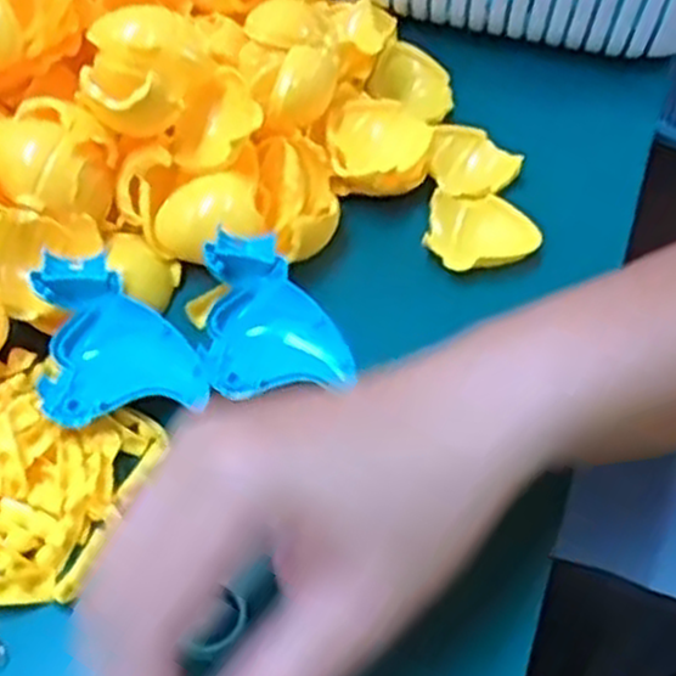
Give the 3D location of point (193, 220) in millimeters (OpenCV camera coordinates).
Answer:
(-57, -47, 374)

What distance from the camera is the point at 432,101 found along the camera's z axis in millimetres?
444

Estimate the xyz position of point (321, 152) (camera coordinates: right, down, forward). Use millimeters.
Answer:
(-7, -75, 387)

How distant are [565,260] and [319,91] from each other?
0.123m

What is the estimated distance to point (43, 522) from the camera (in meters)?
0.312

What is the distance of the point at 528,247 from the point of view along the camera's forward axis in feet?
1.267

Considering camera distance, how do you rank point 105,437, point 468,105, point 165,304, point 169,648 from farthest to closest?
1. point 468,105
2. point 165,304
3. point 105,437
4. point 169,648

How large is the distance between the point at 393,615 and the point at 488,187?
22.6 centimetres

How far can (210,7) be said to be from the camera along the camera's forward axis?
403 millimetres

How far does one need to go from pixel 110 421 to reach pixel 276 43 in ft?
0.558

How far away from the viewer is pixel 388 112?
40.4 cm

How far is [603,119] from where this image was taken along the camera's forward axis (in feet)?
1.439

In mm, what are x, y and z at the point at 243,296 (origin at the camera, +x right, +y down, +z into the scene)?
(-37, -16, 366)

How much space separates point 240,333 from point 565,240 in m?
0.144

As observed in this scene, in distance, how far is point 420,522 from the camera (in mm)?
236

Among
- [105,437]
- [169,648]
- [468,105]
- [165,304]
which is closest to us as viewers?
[169,648]

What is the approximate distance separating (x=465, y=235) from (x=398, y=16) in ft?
0.463

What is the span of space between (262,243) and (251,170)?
34mm

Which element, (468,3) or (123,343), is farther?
(468,3)

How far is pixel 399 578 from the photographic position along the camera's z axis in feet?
0.752

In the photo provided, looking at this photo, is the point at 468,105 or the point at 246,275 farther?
the point at 468,105

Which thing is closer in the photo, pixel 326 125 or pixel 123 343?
pixel 123 343

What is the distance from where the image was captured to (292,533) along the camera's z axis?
214mm
